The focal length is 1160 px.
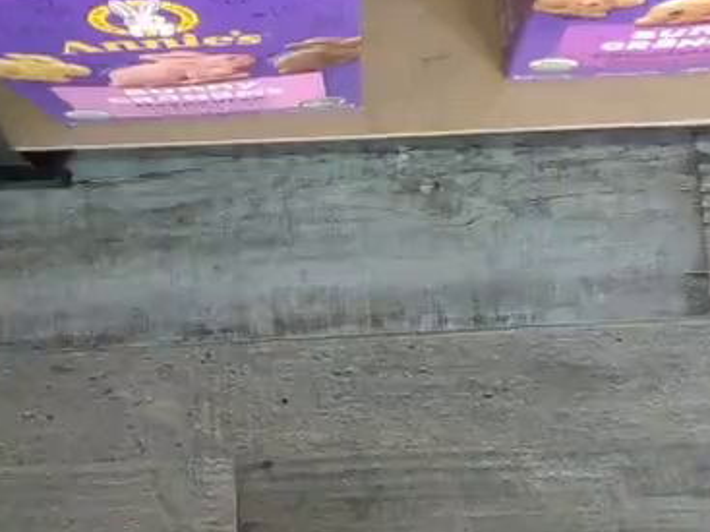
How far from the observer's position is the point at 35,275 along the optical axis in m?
0.597

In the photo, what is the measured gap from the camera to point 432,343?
0.584 meters

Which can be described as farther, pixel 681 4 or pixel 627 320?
pixel 627 320

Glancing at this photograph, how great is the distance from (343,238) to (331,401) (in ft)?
0.270

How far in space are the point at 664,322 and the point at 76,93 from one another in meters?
0.306

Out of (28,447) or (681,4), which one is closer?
(681,4)

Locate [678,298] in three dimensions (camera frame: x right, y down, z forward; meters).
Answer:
(0.160, 0.016, 0.582)

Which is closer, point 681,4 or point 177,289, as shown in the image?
point 681,4

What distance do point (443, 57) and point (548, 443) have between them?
0.196m

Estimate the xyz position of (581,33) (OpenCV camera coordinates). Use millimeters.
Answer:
(88, -91, 457)

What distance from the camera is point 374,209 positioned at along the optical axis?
1.949 feet

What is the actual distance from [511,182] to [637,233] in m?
0.067

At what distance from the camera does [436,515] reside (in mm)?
574

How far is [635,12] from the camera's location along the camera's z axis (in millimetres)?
429

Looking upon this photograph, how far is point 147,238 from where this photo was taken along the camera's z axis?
0.597 meters

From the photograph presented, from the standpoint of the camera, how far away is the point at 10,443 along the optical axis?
0.587 m

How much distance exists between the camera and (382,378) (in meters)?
0.583

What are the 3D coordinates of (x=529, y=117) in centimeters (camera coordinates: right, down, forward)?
(7.9, -6.7, 52.9)

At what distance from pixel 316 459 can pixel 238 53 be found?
0.244 metres

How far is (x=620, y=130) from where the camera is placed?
0.595m

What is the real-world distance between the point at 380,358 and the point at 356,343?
14 mm
